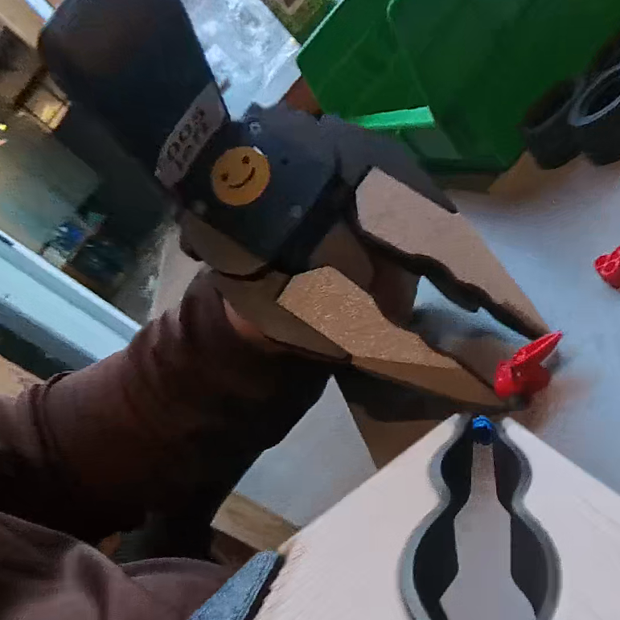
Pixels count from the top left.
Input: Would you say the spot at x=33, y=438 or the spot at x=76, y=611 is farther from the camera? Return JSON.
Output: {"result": "spot at x=33, y=438"}
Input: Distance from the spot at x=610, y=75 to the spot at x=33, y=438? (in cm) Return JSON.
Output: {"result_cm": 38.0}
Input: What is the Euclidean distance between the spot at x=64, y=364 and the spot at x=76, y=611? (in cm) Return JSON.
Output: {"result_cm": 468.4}
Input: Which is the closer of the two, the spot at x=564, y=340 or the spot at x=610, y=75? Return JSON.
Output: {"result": "spot at x=564, y=340"}
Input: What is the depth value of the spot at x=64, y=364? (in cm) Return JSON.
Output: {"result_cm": 477.1}
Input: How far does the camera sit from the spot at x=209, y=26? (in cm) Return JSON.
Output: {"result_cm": 94.4}
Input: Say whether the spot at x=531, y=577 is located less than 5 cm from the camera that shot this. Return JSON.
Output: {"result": false}
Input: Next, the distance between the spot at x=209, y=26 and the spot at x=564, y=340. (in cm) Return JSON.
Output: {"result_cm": 78.8}
